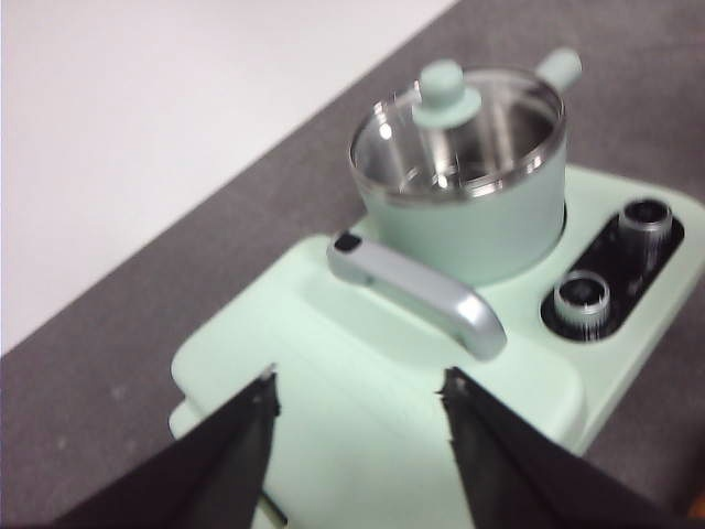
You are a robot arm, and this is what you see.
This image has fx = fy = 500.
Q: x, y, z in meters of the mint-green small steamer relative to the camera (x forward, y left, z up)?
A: [0.326, -0.070, 0.032]
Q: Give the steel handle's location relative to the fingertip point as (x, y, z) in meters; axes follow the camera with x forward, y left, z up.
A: [0.170, -0.036, 0.013]
